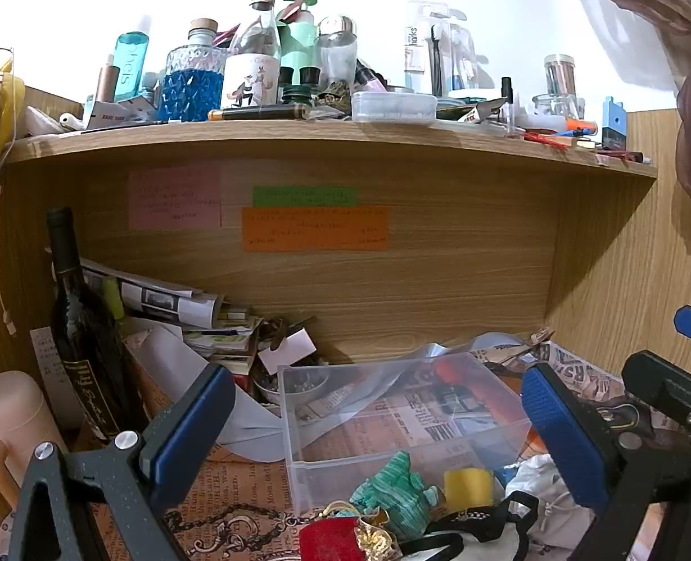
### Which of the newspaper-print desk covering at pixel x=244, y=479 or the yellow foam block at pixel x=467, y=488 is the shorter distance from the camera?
yellow foam block

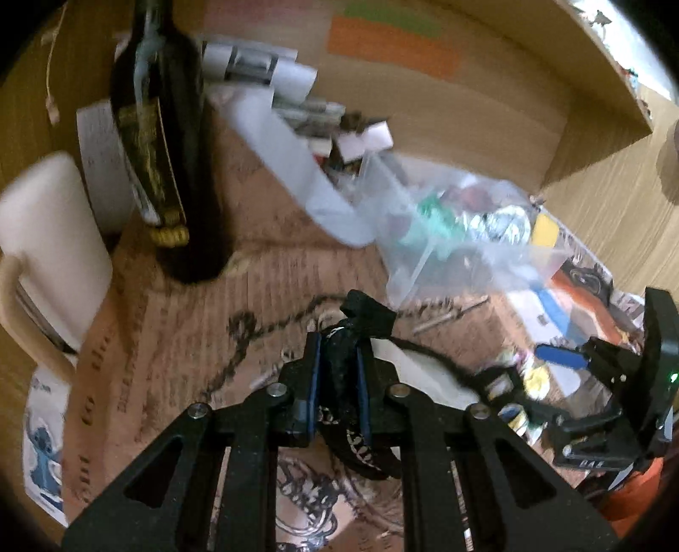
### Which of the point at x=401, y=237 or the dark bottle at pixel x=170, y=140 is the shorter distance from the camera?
dark bottle at pixel x=170, y=140

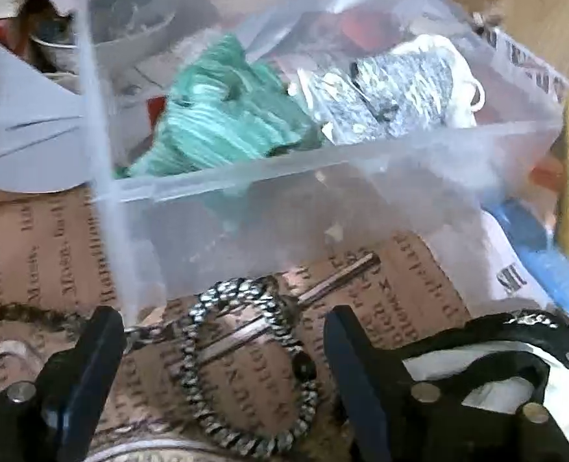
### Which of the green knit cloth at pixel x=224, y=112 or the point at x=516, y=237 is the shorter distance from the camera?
green knit cloth at pixel x=224, y=112

